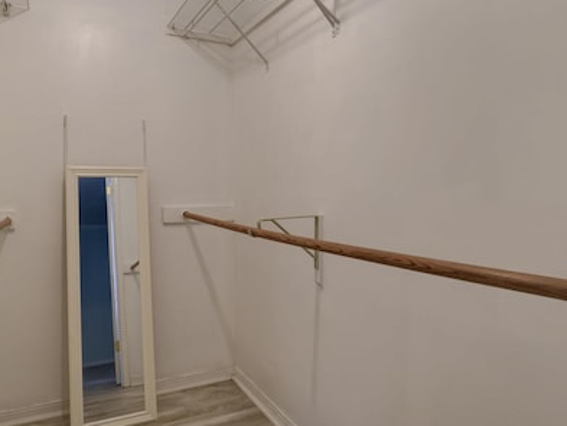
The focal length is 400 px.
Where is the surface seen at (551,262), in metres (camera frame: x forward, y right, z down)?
(1.04, 0.67, 0.12)

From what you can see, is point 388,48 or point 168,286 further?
point 168,286

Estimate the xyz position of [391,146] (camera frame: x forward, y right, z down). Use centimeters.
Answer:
(146, 39, -25)

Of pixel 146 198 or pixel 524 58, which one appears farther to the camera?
pixel 146 198

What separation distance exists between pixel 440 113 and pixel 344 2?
2.35 feet

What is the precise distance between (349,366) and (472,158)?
0.99m

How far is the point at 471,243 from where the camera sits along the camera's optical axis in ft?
4.01

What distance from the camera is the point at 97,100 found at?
2.26 m

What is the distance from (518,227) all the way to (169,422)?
2.00 m

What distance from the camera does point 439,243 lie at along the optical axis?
1313mm

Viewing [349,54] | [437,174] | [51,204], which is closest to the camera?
[437,174]

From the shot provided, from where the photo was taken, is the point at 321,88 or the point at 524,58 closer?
the point at 524,58

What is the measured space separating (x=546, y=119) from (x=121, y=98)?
6.99ft

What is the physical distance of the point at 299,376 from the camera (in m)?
2.05

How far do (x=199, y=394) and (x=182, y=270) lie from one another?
763 millimetres

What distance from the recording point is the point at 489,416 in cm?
121

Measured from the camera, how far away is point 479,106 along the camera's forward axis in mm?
1176

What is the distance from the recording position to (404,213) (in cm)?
142

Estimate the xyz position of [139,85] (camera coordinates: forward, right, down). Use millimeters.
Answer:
(2365, -883, -779)

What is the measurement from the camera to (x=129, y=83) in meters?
2.34

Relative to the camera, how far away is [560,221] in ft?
3.35

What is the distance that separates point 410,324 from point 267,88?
1.46 meters

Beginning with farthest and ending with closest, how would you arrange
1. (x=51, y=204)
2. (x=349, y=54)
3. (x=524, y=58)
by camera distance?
(x=51, y=204) → (x=349, y=54) → (x=524, y=58)
